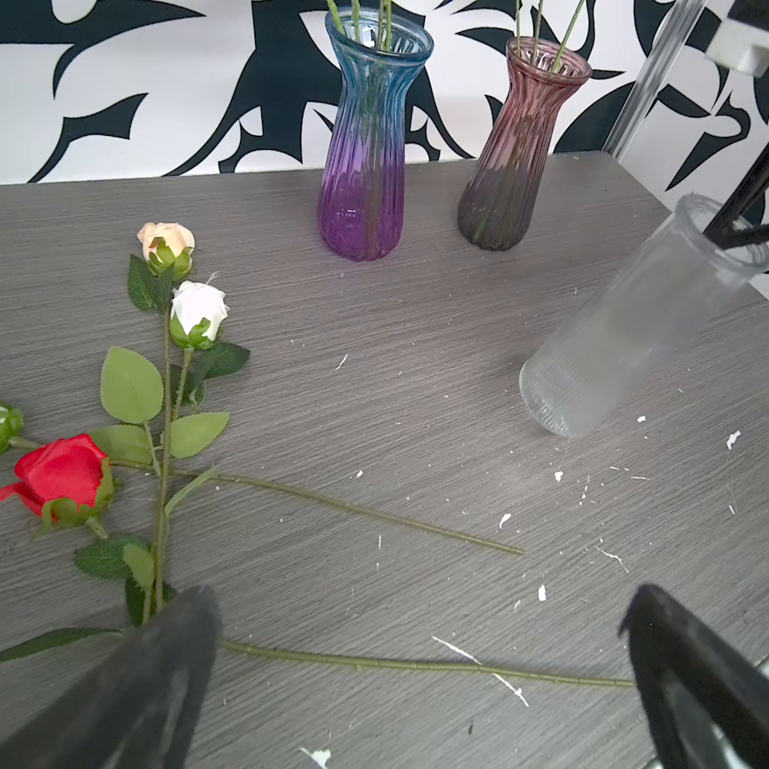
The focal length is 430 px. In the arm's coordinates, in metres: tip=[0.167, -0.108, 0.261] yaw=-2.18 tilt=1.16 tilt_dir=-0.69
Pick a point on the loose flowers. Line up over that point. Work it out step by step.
Loose flowers: at (195, 433)
Going straight down, the gripper lands at: (347, 705)
Offset right in the image ≈ -0.146 m
Offset up in the image ≈ 0.175 m
Image right, in the arm's axes = (cos(yaw), sin(yaw)) = (cos(-2.18), sin(-2.18)) = (-0.572, -0.820)
Image up, in the arm's axes = (-sin(yaw), cos(yaw)) = (0.820, -0.572)
Move = offset right * image right + offset up * image up = -0.146 * (-0.572, -0.820) + 0.175 * (0.820, -0.572) = (0.227, 0.020) m
New position = tip + move = (0.167, -0.108) + (0.227, 0.020) = (0.394, -0.088) m
Length of the move = sqrt(0.227^2 + 0.020^2) = 0.228 m
Lined up to begin with (within 0.02 m)? 0.228 >= 0.02, so no
